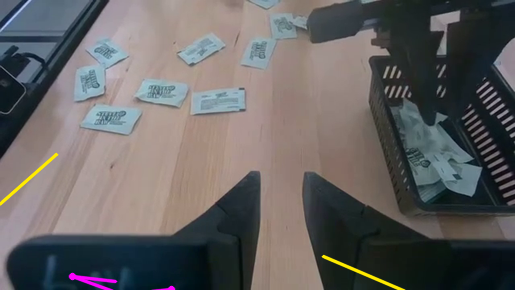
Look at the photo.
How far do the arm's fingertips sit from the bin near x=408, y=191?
approximately 12.6 centimeters
